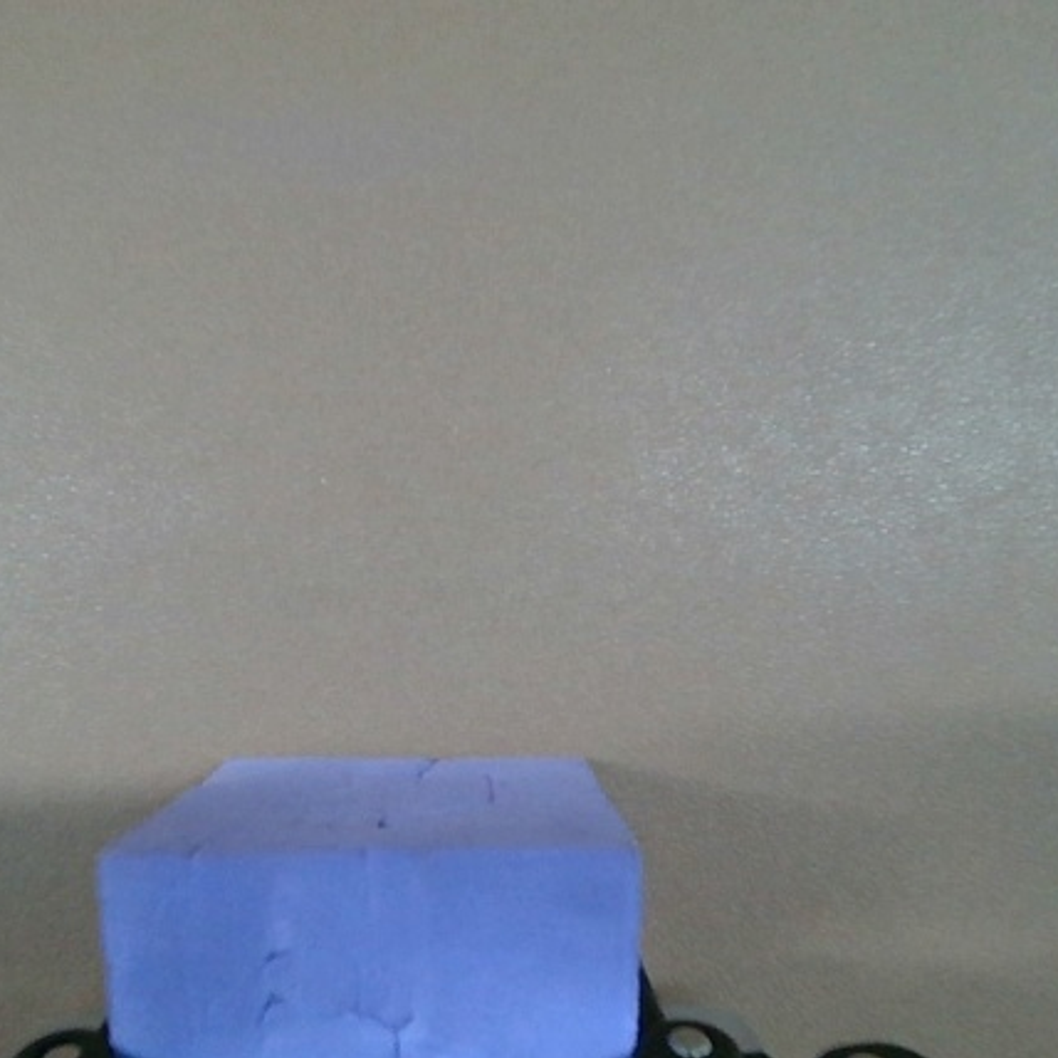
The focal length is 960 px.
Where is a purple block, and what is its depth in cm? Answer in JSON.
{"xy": [374, 952], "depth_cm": 10.0}
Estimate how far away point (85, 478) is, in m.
0.174
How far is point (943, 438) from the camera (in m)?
0.166
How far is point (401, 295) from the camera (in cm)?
17.2
